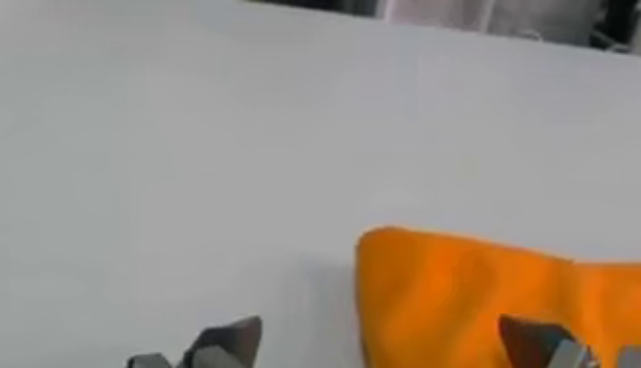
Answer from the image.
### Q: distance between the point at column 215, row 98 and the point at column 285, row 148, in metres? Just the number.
0.074

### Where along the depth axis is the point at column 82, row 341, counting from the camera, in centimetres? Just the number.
25.4

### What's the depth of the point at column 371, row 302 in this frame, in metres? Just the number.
0.259

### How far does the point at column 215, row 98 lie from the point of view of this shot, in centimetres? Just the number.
43.7

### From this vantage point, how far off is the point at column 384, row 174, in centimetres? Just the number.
38.8

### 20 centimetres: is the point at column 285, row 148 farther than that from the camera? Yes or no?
yes

